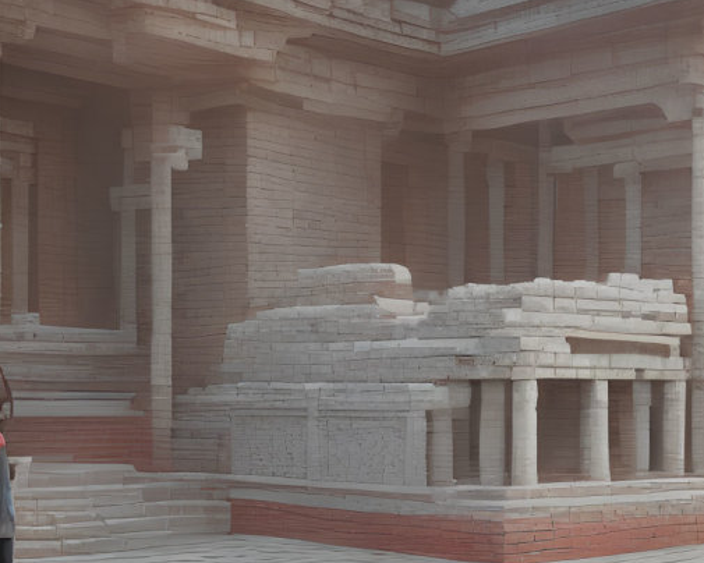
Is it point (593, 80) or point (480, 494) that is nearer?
point (480, 494)

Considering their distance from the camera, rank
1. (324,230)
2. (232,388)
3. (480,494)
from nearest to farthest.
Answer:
(480,494), (232,388), (324,230)

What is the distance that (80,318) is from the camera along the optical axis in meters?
15.6

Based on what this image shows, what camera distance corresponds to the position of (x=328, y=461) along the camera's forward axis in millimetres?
11293

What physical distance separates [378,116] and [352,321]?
13.9 ft

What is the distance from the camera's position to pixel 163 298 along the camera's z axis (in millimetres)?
13514

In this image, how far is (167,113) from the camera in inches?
559

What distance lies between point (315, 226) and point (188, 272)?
1.50 m

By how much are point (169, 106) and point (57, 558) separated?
5631mm

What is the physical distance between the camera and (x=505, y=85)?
1559 cm

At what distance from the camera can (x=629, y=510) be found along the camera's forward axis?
11116 mm

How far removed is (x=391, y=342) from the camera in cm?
1132

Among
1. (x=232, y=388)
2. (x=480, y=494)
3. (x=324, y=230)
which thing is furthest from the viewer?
(x=324, y=230)

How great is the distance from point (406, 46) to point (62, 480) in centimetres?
646

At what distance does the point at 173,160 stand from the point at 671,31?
16.8 feet

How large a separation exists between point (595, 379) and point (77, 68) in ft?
21.5

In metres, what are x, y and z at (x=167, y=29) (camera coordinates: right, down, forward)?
(-1.73, -2.37, 12.90)

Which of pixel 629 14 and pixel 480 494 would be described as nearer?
pixel 480 494

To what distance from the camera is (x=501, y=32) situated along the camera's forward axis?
14.9 m

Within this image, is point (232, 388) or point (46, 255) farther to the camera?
point (46, 255)

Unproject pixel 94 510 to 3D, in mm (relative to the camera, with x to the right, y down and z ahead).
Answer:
(-2083, 1852, 11040)

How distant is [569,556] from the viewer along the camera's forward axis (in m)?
10.5

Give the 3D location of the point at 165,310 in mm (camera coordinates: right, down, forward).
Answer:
(-1847, 283, 13513)
